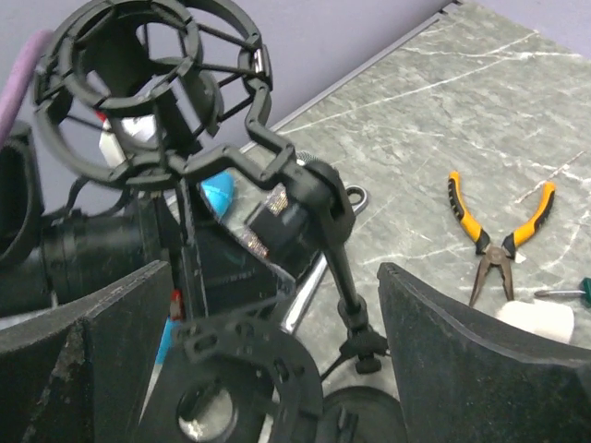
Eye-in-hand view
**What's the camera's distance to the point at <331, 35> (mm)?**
~560 millimeters

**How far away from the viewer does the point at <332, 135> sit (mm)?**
~535 millimeters

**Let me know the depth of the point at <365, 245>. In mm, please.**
~452 millimeters

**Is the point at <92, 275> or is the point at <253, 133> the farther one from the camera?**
The point at <92, 275>

